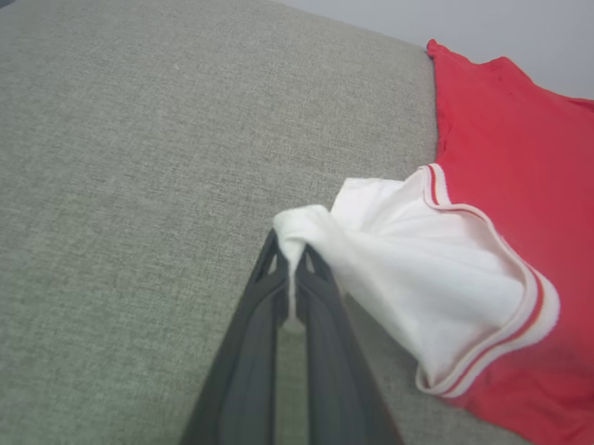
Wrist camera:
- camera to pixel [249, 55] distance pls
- 245 mm
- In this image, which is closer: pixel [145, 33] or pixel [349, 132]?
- pixel [349, 132]
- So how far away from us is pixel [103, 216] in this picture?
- 145 mm
